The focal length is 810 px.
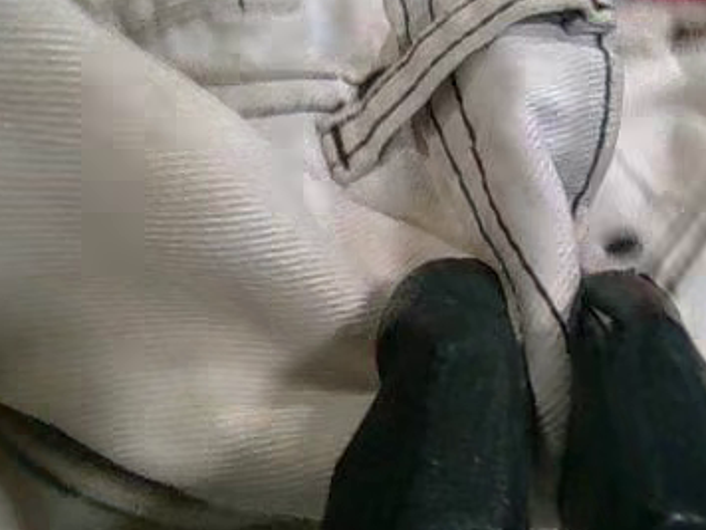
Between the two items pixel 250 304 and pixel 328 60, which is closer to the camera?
pixel 250 304

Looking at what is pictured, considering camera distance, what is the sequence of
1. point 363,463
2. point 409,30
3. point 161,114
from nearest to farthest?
point 363,463 → point 161,114 → point 409,30

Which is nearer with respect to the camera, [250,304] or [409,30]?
[250,304]

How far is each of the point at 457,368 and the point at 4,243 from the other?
54 millimetres

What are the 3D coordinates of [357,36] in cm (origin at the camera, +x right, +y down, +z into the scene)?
(0.1, -4.0, 14.2)

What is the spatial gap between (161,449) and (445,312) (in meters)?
0.040

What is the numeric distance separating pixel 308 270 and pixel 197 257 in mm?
13

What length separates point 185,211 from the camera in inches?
3.60

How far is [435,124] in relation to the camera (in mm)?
116

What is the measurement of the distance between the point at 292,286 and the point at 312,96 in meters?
0.052

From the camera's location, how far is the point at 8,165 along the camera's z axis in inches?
3.63

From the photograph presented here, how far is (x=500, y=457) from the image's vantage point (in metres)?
0.064

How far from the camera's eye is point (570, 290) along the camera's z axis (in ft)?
0.276

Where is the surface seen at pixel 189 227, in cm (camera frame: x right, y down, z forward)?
(-1.8, -0.4, 9.2)

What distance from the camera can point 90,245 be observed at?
0.308 feet

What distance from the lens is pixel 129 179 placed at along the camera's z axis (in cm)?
9.1

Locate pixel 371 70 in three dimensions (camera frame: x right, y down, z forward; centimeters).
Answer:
(0.3, -3.3, 13.9)

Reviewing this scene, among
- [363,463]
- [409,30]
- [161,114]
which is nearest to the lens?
[363,463]

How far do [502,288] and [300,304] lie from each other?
25 mm

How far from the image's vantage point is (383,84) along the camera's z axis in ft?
0.419

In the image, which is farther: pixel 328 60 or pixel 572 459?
pixel 328 60

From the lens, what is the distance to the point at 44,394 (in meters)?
0.100

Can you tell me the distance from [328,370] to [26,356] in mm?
34
